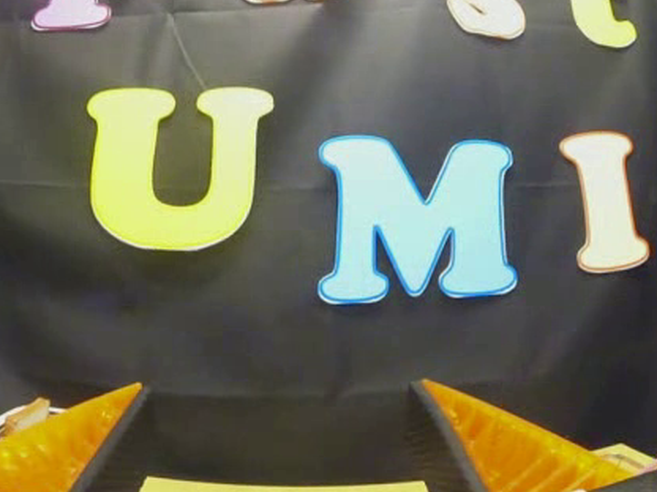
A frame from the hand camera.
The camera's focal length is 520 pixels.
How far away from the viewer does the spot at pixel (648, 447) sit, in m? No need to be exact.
Roughly 0.83 m from the viewpoint.
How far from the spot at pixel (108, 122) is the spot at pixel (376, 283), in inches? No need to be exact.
~21 in
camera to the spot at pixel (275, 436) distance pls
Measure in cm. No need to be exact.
Approximately 76 cm.
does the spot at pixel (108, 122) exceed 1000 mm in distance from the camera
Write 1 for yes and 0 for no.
0
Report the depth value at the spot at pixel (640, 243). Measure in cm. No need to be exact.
That's 86 cm.
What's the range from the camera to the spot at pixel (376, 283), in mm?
That's 803 mm.
